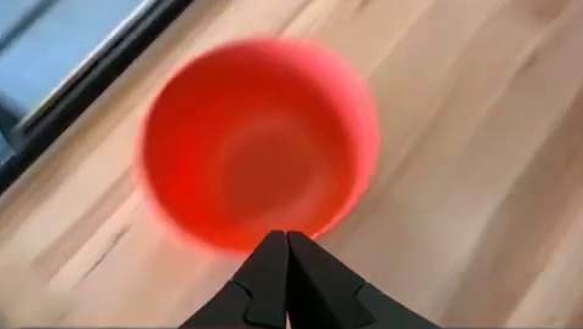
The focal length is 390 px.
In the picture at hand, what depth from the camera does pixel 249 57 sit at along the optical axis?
27.6cm

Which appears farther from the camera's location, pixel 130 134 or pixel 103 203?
pixel 130 134

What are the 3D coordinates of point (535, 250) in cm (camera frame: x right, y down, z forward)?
(16.6, 5.9, 28.0)

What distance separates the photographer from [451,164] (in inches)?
12.07

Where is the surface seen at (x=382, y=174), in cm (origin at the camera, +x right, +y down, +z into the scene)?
(6.8, 0.8, 30.7)

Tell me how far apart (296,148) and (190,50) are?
145mm

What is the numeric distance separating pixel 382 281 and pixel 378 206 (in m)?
0.05

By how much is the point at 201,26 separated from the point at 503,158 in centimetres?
28.1

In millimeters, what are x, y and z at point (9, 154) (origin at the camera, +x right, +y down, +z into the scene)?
(-236, -9, 306)

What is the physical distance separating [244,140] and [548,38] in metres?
0.26

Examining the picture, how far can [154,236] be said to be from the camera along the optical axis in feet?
0.98

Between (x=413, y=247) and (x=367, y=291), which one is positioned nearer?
(x=367, y=291)

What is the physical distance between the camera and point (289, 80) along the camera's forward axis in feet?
0.95

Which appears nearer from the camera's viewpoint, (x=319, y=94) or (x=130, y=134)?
(x=319, y=94)

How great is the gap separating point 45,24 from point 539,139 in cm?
179.4

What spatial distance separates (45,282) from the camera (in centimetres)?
28.9

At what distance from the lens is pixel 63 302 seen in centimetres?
28.2

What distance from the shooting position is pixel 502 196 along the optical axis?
29.5 cm

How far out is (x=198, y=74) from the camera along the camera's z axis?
0.27 m

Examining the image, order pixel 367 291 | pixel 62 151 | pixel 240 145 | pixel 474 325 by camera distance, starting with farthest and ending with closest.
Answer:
pixel 62 151 > pixel 240 145 > pixel 474 325 > pixel 367 291

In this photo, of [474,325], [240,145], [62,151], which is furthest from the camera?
[62,151]

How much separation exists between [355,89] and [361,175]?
0.06m

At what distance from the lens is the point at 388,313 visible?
63 mm
